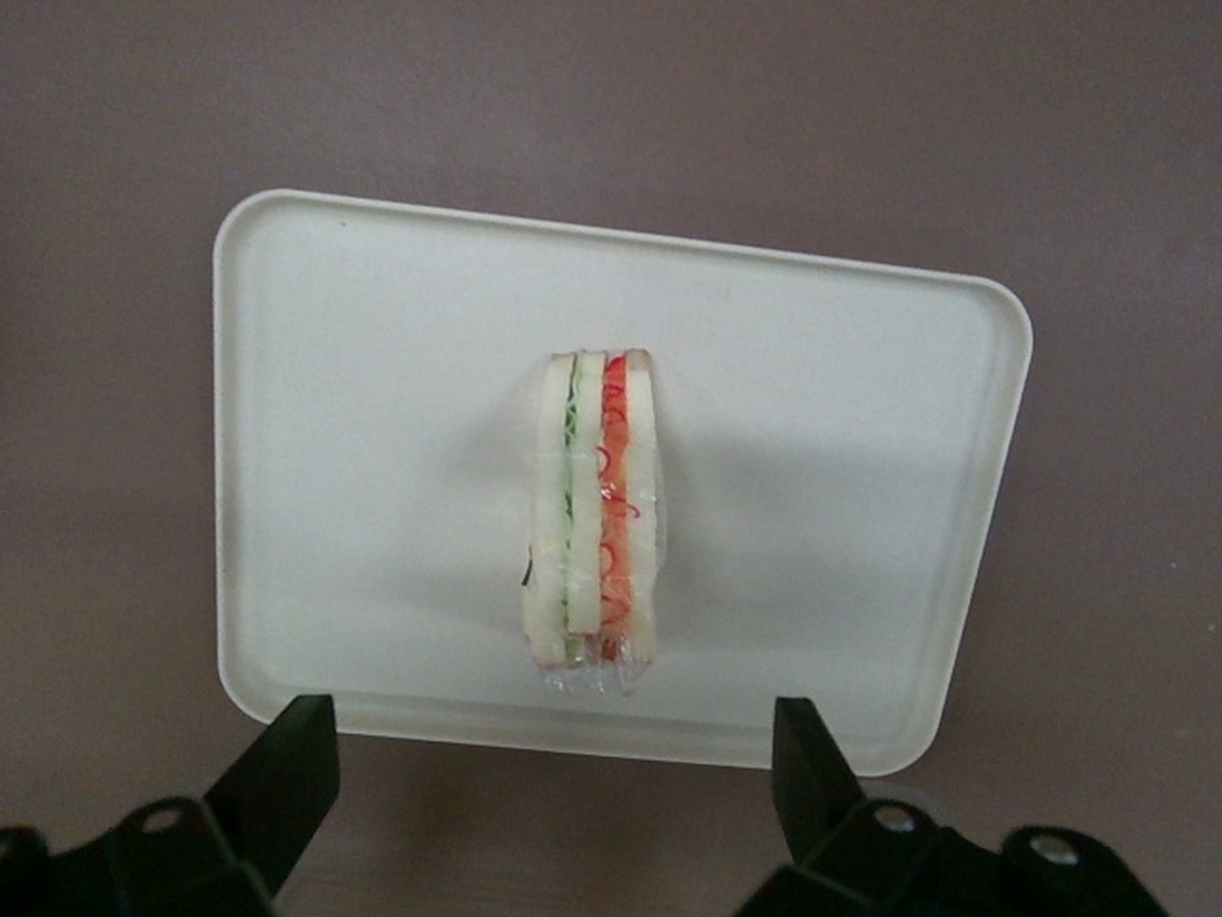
The physical width of the sandwich located at x=596, y=518 comes out to 2.1 inches.
In real life, the beige tray located at x=361, y=383 is about 15.2 inches long.
Width-wise, the beige tray located at x=361, y=383 comes in at 10.6 inches.
Comparing the beige tray located at x=361, y=383 and the sandwich located at x=596, y=518, the smaller distance from the camera belongs to the sandwich.
